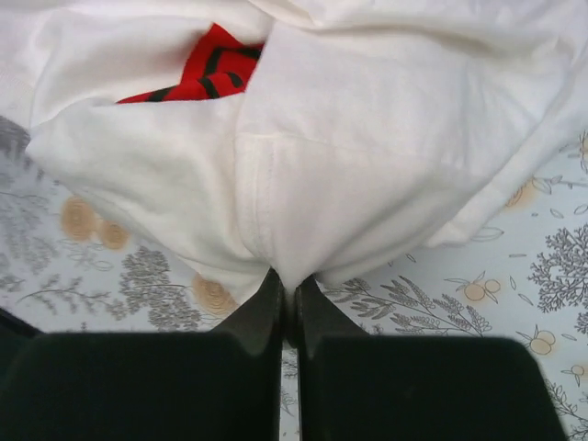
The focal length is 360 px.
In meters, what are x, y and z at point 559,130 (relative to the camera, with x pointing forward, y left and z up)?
(0.181, -0.134, 0.048)

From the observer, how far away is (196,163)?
14.2 centimetres

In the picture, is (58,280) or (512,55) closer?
(512,55)

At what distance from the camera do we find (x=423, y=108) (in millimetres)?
144

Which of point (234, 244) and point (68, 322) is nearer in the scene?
point (234, 244)

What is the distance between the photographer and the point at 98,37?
7.27 inches

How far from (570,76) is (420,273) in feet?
0.431

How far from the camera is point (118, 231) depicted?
0.301m

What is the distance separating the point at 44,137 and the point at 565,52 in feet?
0.836

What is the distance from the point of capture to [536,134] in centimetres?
17.3

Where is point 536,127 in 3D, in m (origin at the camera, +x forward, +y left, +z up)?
(0.171, -0.116, 0.047)

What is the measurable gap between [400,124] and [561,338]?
17.3cm

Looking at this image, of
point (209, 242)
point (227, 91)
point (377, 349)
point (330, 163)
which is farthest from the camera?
point (227, 91)

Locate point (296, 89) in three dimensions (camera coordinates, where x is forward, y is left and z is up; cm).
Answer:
(14.1, -0.1, 5.3)

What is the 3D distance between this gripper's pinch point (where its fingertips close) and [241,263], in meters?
0.021

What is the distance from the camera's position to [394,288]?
0.777 ft

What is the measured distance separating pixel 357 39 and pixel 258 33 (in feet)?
0.190

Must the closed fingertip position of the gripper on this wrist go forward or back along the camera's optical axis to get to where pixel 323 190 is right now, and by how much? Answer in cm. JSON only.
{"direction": "back", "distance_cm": 2.2}

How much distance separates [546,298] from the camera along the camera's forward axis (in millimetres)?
211

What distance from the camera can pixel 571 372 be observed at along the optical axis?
0.685 feet

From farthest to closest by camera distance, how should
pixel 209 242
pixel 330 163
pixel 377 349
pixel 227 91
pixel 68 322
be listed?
pixel 68 322 → pixel 227 91 → pixel 209 242 → pixel 330 163 → pixel 377 349

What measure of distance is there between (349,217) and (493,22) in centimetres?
12.0

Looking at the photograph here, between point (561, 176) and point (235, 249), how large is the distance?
0.632ft

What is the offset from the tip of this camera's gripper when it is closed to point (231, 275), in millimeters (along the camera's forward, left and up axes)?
(11, 27, -3)

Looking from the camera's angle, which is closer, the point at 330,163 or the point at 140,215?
the point at 330,163

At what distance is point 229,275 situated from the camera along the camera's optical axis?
0.161 metres

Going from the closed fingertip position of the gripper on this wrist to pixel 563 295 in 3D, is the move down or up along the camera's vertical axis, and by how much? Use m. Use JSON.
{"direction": "down", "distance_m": 0.022}
